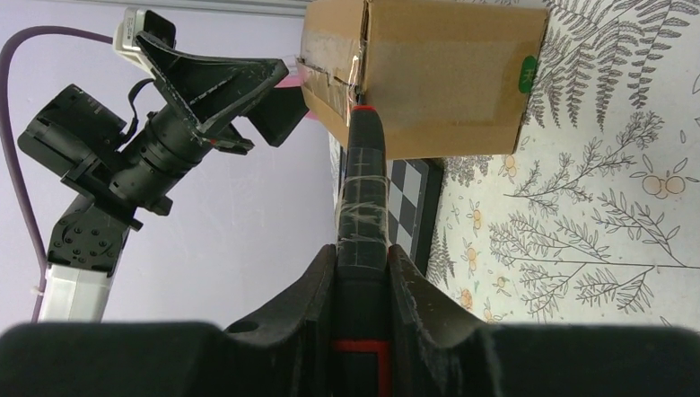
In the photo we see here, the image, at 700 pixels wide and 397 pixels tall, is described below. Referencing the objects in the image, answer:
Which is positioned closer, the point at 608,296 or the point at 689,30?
the point at 689,30

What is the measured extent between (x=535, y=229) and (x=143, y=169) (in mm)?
342

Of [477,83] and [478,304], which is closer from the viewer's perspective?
[477,83]

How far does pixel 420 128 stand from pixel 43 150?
1.085ft

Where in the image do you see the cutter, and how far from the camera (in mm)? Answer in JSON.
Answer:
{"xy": [363, 180], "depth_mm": 144}

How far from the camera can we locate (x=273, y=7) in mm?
905

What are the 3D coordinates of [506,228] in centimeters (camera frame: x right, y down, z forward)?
(11.8, 2.3, 28.7)

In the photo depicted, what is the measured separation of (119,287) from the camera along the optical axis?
82.4cm

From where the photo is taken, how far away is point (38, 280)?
0.79 m

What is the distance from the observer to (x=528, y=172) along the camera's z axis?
0.859ft

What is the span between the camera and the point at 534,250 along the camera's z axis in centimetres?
26.0

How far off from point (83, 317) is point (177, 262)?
0.46 metres

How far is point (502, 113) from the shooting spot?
25.5 centimetres

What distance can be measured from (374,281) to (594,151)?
0.549 ft

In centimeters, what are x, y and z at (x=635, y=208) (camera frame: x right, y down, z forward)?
(14.4, 0.5, 18.8)

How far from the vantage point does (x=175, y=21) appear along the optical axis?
86.6cm

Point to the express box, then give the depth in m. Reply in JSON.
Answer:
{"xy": [429, 71], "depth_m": 0.225}

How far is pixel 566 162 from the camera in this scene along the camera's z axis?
0.749ft

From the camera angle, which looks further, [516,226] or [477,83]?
[516,226]
